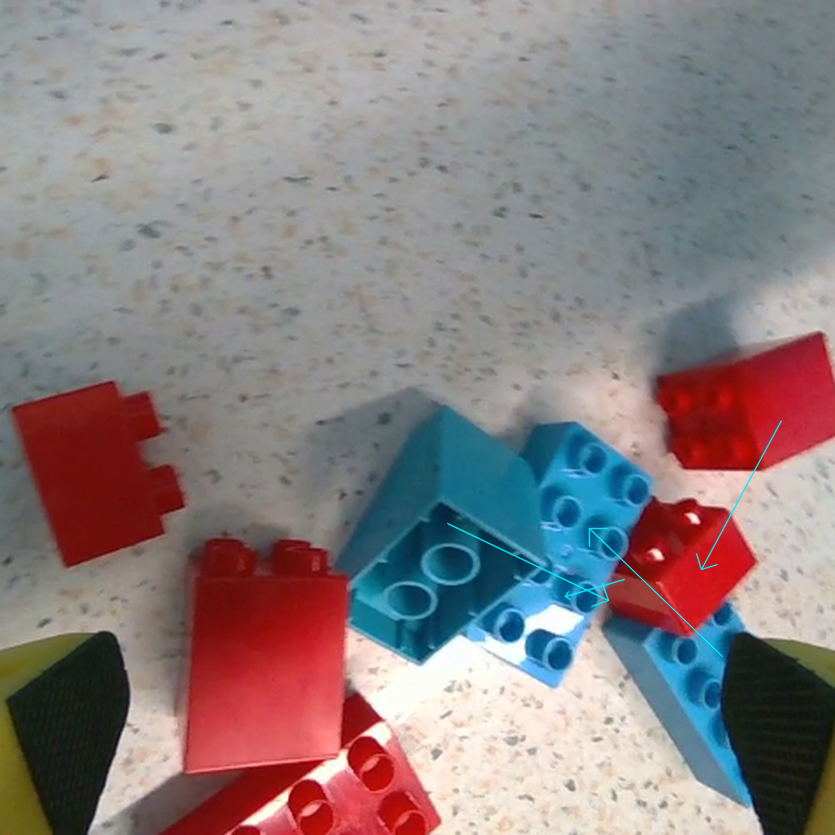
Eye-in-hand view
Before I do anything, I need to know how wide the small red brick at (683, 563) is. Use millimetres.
The small red brick at (683, 563) is approximately 30mm in width.
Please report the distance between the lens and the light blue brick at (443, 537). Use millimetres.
The light blue brick at (443, 537) is at a depth of 156mm.
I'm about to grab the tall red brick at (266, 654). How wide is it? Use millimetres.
The width of the tall red brick at (266, 654) is 31mm.
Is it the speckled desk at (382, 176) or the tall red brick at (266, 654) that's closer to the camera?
Of the speckled desk at (382, 176) and the tall red brick at (266, 654), the lower depth value goes to the tall red brick.
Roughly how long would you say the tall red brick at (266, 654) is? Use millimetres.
The overall length of the tall red brick at (266, 654) works out to 46mm.
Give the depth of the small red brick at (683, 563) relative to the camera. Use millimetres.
From the lens, the small red brick at (683, 563) is about 179mm away.
